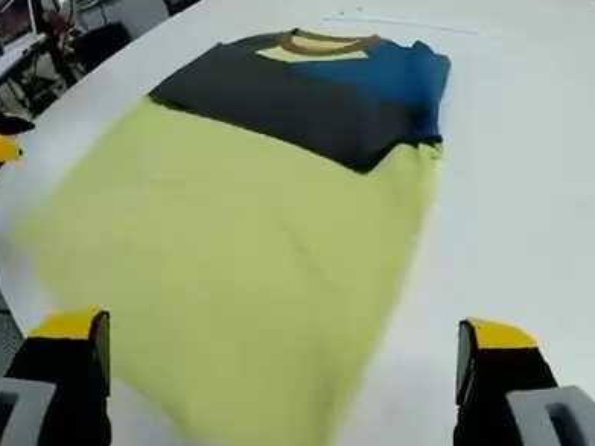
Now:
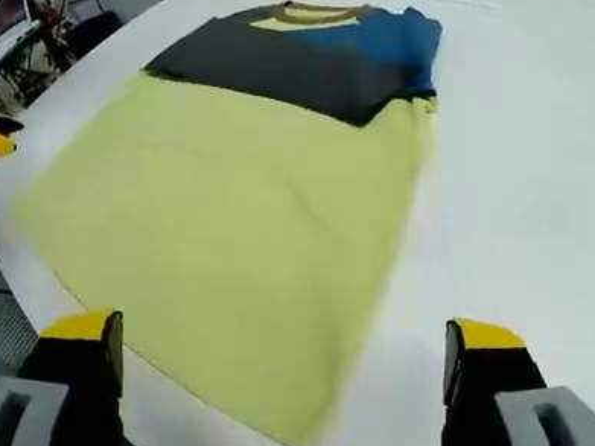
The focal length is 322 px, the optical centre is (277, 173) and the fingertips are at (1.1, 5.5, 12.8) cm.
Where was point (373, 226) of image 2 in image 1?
[372, 279]
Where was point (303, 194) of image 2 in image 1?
[304, 243]
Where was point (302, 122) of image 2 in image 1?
[305, 165]
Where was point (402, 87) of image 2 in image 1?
[408, 132]
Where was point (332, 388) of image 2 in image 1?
[323, 434]
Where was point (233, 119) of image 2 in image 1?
[236, 158]
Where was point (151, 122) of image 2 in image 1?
[154, 154]
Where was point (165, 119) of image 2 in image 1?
[168, 152]
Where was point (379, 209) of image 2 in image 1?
[379, 262]
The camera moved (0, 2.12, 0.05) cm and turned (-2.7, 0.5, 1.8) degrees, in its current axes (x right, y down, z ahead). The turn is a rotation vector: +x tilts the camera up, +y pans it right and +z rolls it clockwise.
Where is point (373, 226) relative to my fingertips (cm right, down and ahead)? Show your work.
Same point in image 1: (372, 279)
Lens distortion: too large to triangulate
Depth by eye ~ 17.5 cm
Right of the camera ~ 5.5 cm
Down from the camera ~ 3.0 cm
From the fingertips = (right, down, depth) - fingertips = (5.5, 3.0, 17.5) - (1.1, 5.5, 12.8) = (4.4, -2.5, 4.7) cm
Is that point where the fingertips would close? no
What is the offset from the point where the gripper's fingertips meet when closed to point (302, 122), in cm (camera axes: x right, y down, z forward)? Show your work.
Same point in image 1: (305, 165)
Lens distortion: small
With the camera's turn undone = (305, 165) rotated by (2.7, -0.5, -1.8) degrees = (302, 149)
Disparity in y = 149 - 122 = 27 px
Pixels from centre = 149 - 173 = -24 px
Depth = (focal length * move down - pixels from centre * move ahead) / disparity = (322 * 2.12 - (-24) * 0.05) / 27 = (682.64 - (-1.2)) / 27 = 683.84 / 27 = 25.3 cm
Right of the camera = (x - centre x) * depth / focal length = (302 - 277) * 25.3 / 322 = 2.0 cm
Down from the camera = (y - centre y) * depth / focal length = (122 - 173) * 25.3 / 322 = -4.0 cm
From the fingertips = (right, down, depth) - fingertips = (2.0, -4.0, 25.3) - (1.1, 5.5, 12.8) = (0.9, -9.5, 12.5) cm
Is that point where the fingertips would close? no
